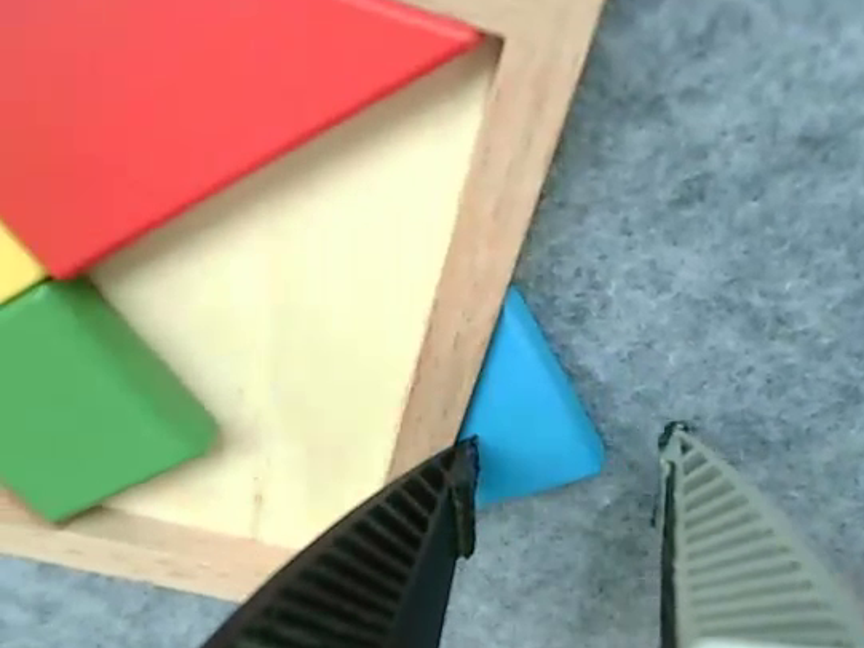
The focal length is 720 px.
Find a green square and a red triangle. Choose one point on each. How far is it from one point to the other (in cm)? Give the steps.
Green square: at (98, 418), depth ≈ 11.4 cm
Red triangle: at (154, 85), depth ≈ 9.0 cm
Offset in the image plane ≈ 4.8 cm
Depth offset = 11.4 − 9.0 = 2.4 cm
Total distance = √(offset in the image plane² + depth offset²) = √(4.8² + 2.4²) = 5.4 cm
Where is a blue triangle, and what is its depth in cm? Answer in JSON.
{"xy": [540, 444], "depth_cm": 12.1}
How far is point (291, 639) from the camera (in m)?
0.083
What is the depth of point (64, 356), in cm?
10.9
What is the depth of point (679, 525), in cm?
9.8
